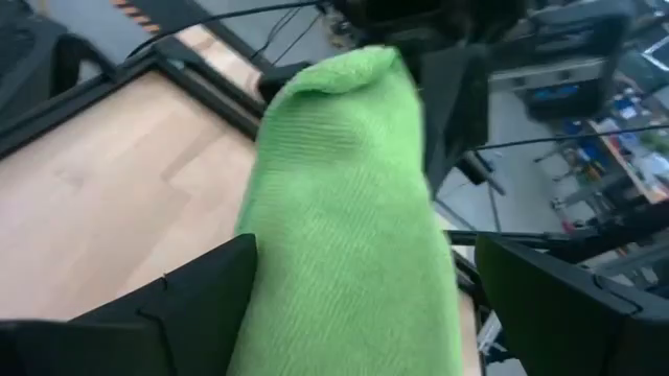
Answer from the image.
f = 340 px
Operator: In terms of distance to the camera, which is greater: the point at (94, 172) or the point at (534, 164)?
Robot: the point at (534, 164)
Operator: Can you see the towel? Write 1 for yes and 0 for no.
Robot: 1
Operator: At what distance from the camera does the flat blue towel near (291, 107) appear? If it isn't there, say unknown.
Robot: unknown
